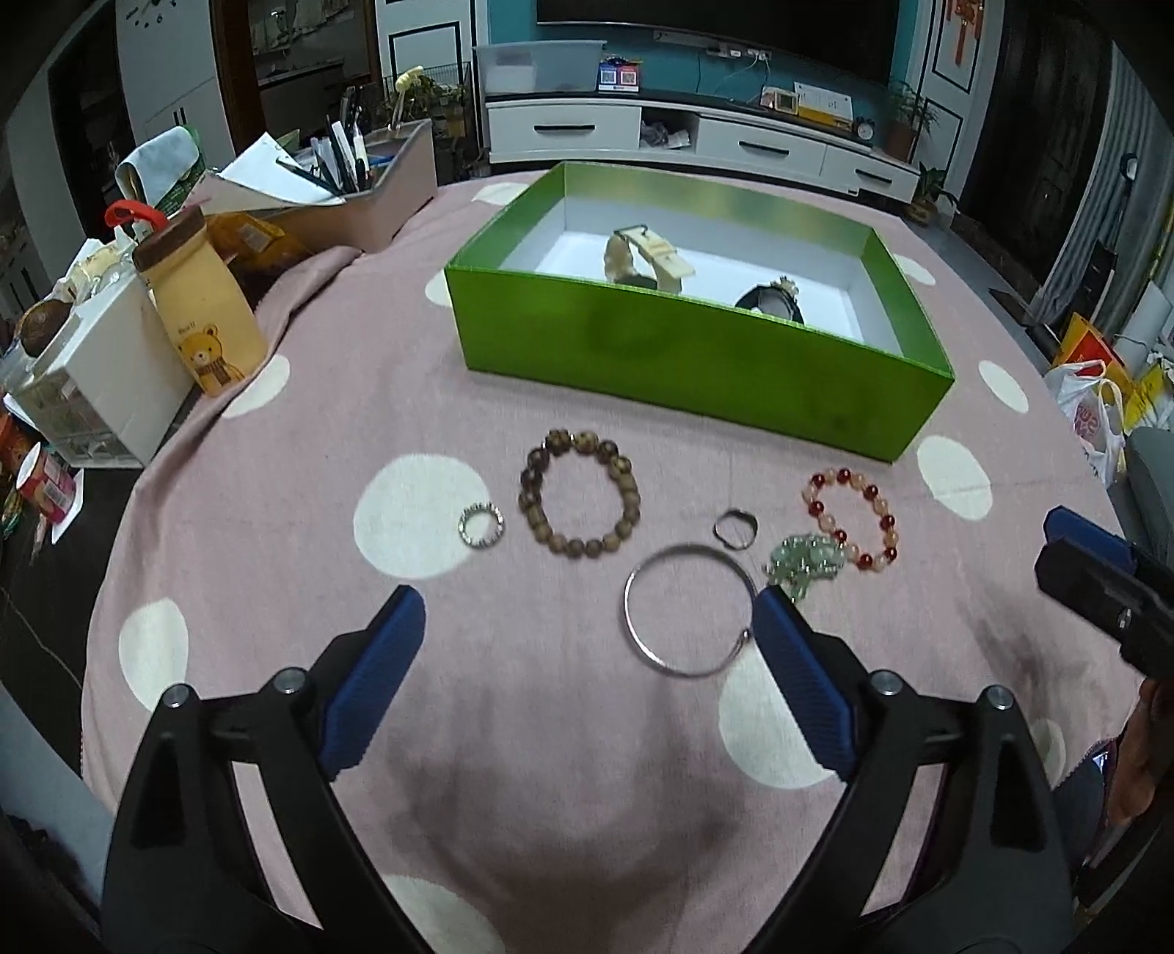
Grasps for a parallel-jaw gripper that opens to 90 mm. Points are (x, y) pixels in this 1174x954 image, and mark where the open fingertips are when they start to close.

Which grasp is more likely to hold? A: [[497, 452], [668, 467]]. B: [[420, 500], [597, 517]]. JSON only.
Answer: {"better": "A", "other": "slips"}

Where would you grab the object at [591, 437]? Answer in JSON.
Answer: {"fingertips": [[497, 489], [657, 489]]}

